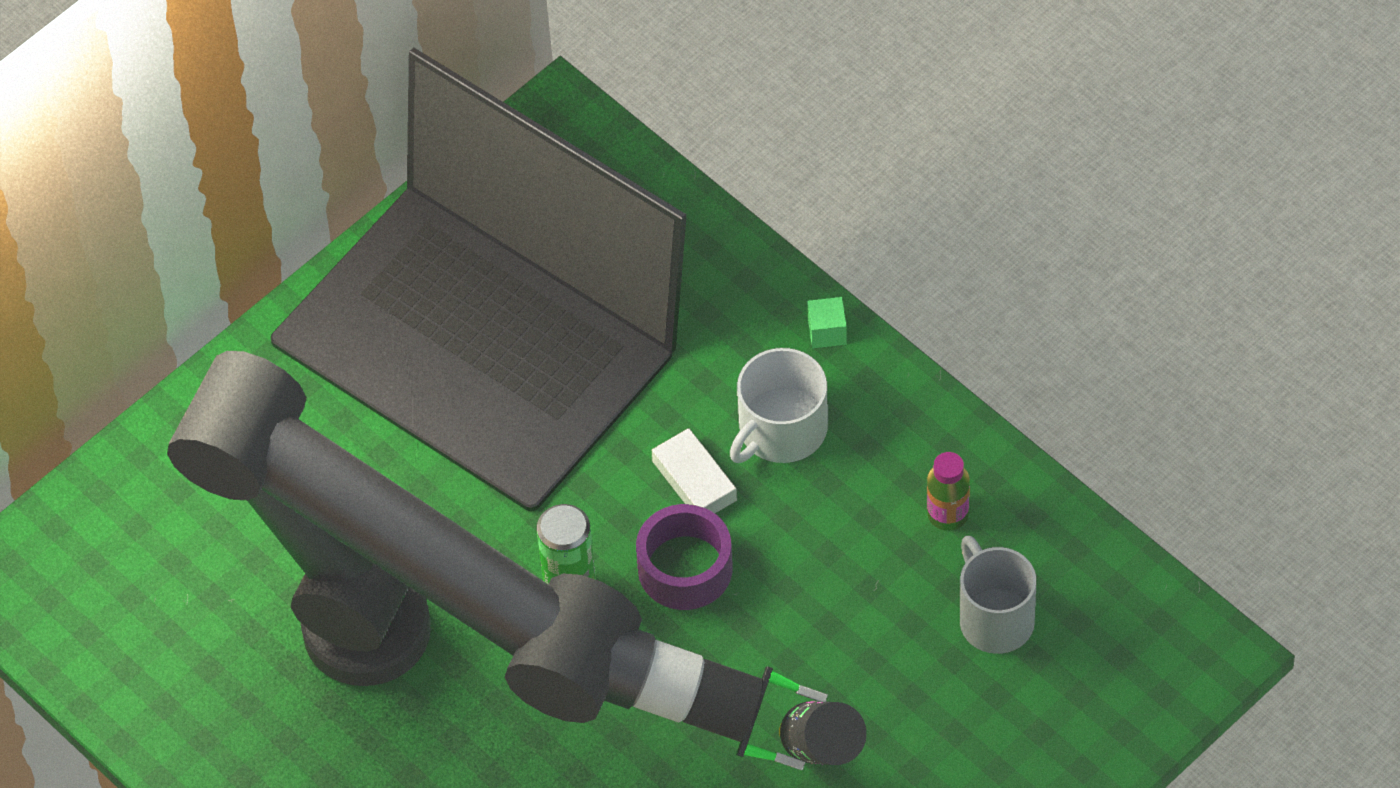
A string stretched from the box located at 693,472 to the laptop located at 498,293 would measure 0.31 metres.
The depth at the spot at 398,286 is 5.52 metres.
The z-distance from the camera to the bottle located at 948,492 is 5.30 metres.
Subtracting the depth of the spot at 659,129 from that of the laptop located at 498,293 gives -1.12 metres.
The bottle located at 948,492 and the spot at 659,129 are 1.44 metres apart.
